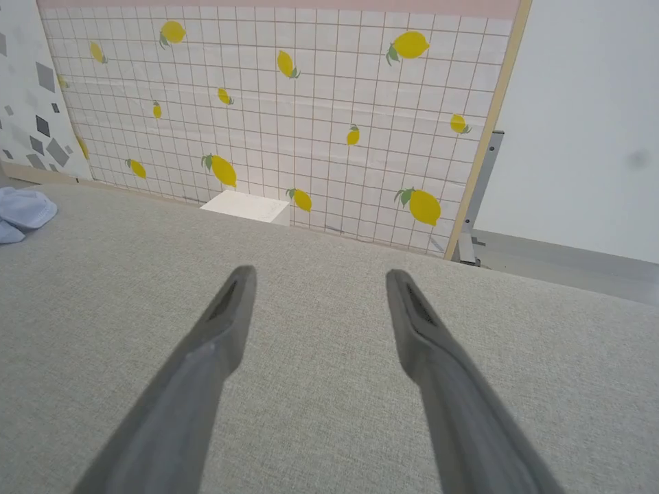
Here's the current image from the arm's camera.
(1) Need depth of pixel (27, 119) from the camera.
Solution: 112.7 centimeters
(2) More than 55 centimeters between the camera and pixel (137, 146)? Yes or no?
Solution: yes
(3) What's the depth to pixel (494, 306)?
Solution: 33.8 centimeters
(4) I want to know how far pixel (75, 206) is from pixel (112, 381).
Solution: 34.7 centimeters
(5) How far does pixel (112, 381) lie from the point of view of this shot?
Solution: 22.5 centimeters
(6) whether pixel (75, 206) is farther from the viewer than pixel (327, 111)
Yes or no?
Solution: no
